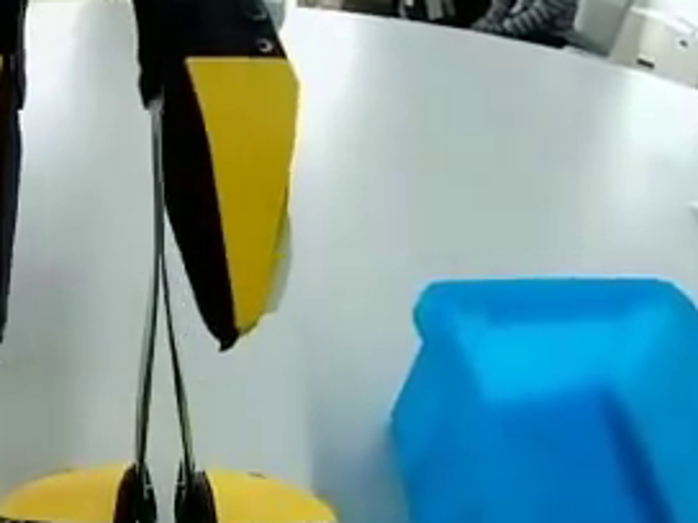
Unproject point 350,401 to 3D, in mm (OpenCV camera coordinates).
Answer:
(2, 48, 185)

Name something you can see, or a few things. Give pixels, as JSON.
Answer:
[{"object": "thin metal tweezers", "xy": [165, 342]}]

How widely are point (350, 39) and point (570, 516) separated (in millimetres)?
524

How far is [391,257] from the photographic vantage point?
257 millimetres

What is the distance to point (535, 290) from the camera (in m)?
0.17

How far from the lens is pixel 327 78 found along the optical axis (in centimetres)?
44.5

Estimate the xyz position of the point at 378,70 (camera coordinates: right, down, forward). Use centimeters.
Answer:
(3.5, -17.6, 49.0)

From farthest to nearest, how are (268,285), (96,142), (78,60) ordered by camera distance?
(78,60) → (96,142) → (268,285)

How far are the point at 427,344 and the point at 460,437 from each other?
0.095 feet

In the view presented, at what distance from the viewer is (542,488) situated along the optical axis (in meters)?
0.17

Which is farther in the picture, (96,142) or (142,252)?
(96,142)

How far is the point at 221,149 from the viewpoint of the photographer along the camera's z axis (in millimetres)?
84

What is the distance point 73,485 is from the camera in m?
0.09

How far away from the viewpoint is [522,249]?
28.6 cm

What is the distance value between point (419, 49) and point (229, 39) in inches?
21.41

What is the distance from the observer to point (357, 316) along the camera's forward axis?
0.22m

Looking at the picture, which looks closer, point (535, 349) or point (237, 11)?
point (237, 11)

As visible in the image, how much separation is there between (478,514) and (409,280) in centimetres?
13.7
